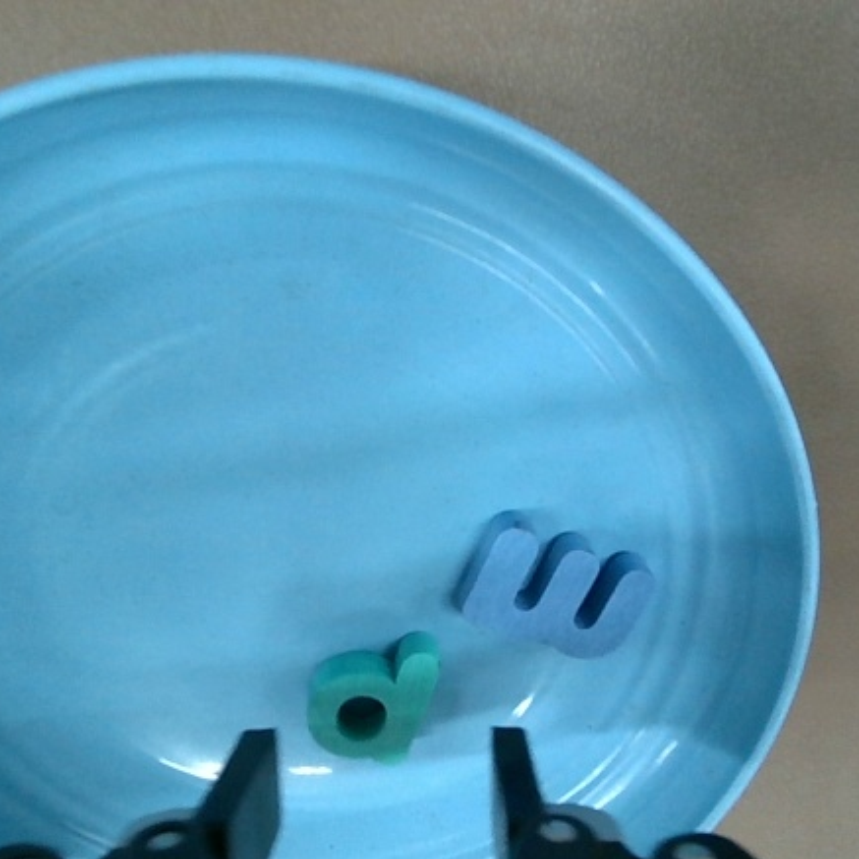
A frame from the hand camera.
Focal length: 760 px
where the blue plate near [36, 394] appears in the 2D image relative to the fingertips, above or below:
above
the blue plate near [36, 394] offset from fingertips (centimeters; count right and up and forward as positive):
(-6.1, +8.0, -2.0)
